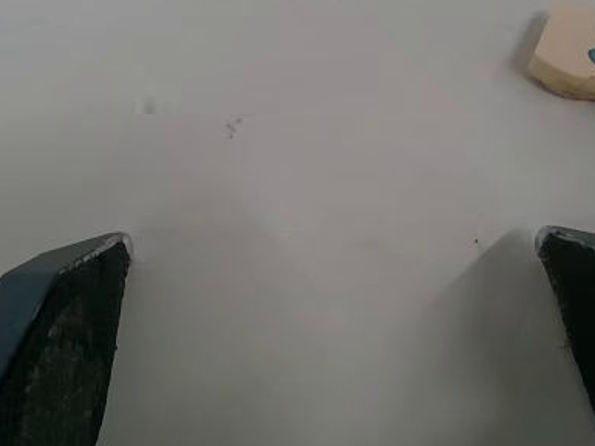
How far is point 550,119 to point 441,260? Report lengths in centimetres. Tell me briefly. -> Close to 4.2 centimetres.
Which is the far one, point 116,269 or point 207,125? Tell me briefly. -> Point 207,125.
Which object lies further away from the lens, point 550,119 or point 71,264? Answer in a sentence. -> Point 550,119 is the more distant one.
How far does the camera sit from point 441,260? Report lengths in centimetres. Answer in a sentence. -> The depth is 10.4 centimetres.
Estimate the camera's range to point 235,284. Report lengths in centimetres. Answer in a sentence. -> I'd say 10.0 centimetres.
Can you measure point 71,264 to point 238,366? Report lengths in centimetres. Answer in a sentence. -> It's about 3.0 centimetres.
